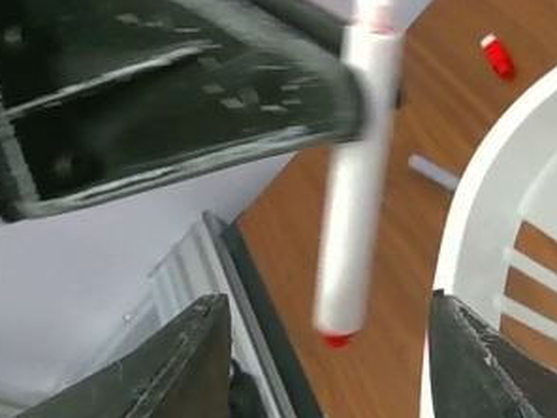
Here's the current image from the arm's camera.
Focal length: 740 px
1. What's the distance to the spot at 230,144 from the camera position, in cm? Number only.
14.4
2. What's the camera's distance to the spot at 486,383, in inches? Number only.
3.7
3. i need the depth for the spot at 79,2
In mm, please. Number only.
154
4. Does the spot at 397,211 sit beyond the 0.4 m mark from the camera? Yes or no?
Yes.
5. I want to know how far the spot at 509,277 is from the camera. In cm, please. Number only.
33.8
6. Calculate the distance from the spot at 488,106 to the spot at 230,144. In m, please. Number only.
0.438
